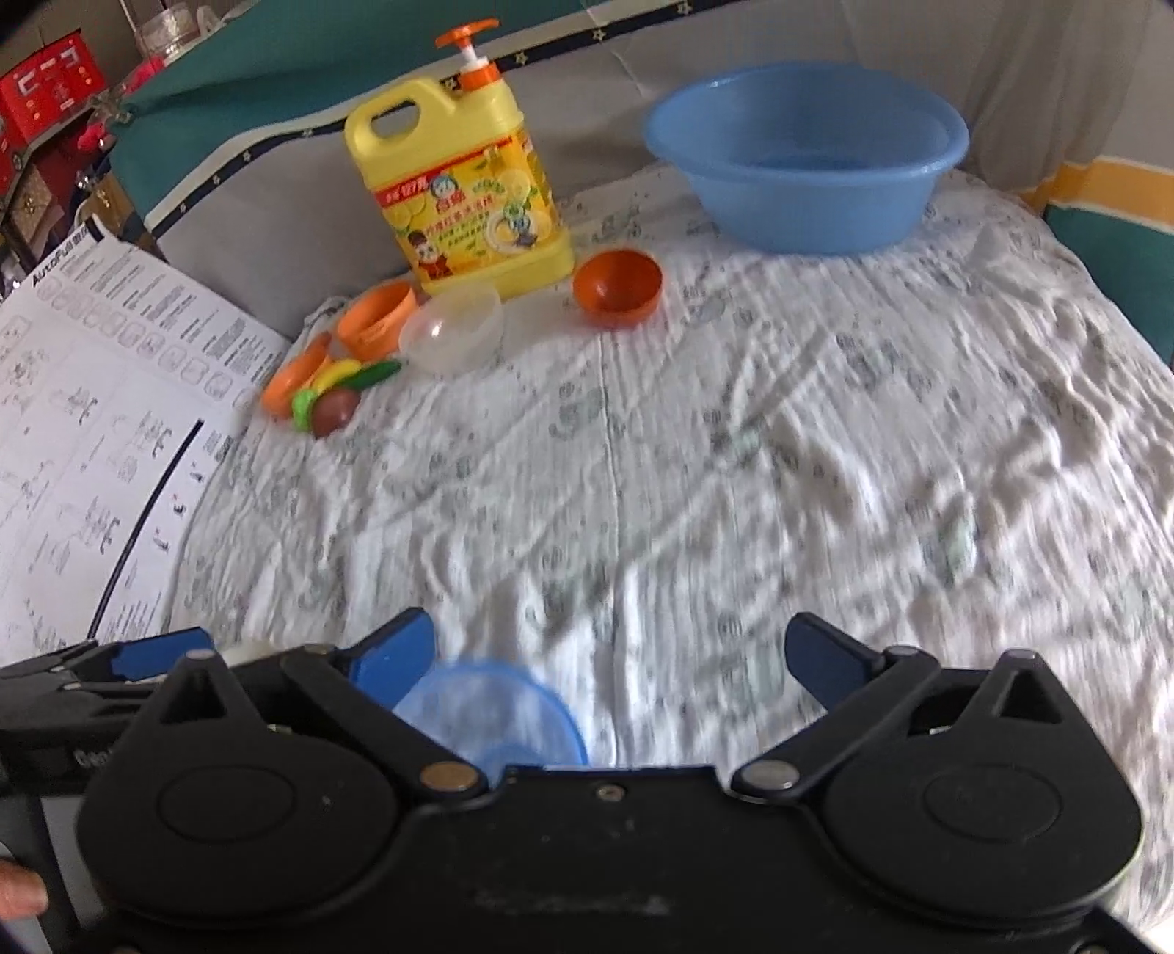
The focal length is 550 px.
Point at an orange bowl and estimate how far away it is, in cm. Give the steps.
Location: (616, 286)
Edges: (573, 293), (662, 283)
Size in pixels = sqrt((662 - 573)^2 + (293 - 283)^2) = 90 px
Real size: about 6.5 cm
Depth = focal length * real size / size in pixels = 550 * 6.5 / 90 = 39.7 cm
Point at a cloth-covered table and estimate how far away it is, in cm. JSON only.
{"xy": [733, 456], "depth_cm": 29.3}
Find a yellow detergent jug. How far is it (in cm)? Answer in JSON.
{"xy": [461, 191], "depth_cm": 39.6}
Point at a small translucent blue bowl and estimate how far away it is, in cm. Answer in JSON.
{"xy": [487, 709], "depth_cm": 24.2}
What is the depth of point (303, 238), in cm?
57.7
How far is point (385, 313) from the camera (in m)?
0.52
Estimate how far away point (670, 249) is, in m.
0.43
